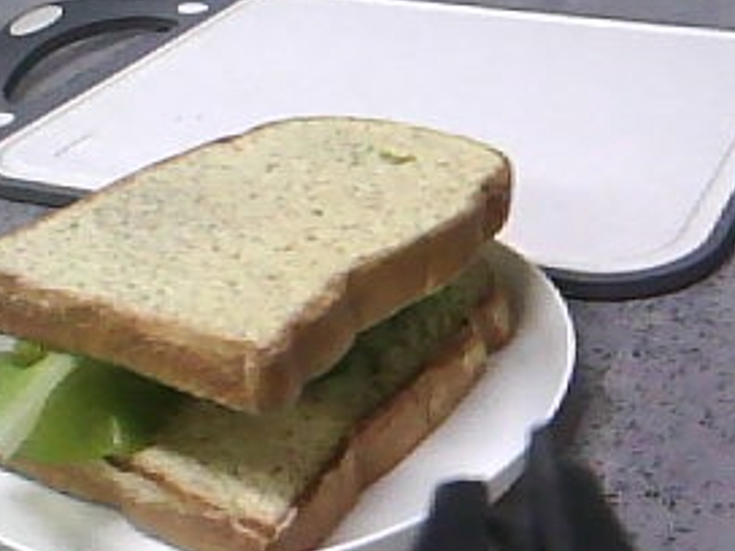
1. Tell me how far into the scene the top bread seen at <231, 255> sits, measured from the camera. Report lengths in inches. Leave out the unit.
13.9
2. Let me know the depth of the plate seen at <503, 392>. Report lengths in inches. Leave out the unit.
15.5
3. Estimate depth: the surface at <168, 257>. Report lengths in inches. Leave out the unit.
14.1
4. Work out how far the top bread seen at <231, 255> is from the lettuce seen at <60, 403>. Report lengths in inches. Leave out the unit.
2.2
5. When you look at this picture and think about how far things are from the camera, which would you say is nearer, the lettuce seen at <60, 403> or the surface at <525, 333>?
lettuce seen at <60, 403>
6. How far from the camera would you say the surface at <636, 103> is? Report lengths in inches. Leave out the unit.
22.1
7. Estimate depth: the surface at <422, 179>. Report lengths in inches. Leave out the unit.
15.3
